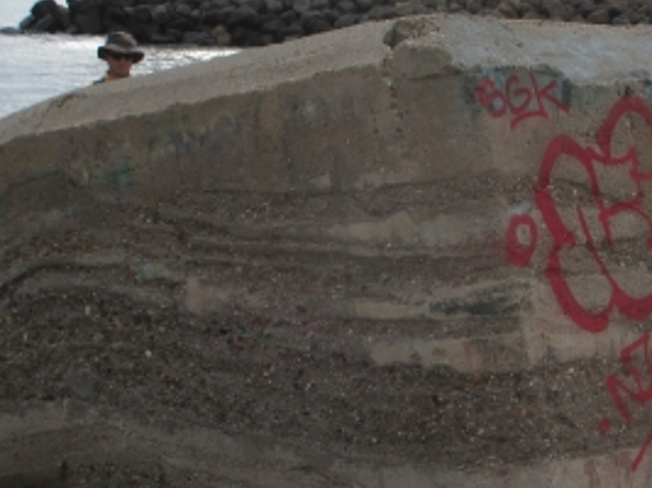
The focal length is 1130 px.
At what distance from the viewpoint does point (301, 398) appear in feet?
9.86

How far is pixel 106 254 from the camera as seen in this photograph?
138 inches

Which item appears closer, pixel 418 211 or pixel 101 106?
pixel 418 211

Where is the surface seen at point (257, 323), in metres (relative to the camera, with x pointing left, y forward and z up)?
(0.18, 3.12, -0.22)

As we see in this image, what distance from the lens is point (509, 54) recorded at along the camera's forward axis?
2886 mm

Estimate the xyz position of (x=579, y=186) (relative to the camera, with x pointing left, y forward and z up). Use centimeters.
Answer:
(-66, 289, 15)

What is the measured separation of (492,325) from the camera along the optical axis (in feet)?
8.91

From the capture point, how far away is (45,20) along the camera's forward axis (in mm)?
46045

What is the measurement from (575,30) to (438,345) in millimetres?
1058

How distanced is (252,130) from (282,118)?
0.11 metres

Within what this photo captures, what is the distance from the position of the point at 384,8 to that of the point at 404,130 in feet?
103

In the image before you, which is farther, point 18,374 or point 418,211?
point 18,374

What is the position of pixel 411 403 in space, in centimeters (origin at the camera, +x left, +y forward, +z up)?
(-21, 279, -40)

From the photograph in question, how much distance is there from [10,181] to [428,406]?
1.69 metres

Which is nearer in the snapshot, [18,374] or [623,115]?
[623,115]

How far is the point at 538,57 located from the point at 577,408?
92cm

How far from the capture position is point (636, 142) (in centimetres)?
302

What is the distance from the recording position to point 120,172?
345 centimetres

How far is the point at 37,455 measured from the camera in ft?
12.3

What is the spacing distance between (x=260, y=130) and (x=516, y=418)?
3.43ft

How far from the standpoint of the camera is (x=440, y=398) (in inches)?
108
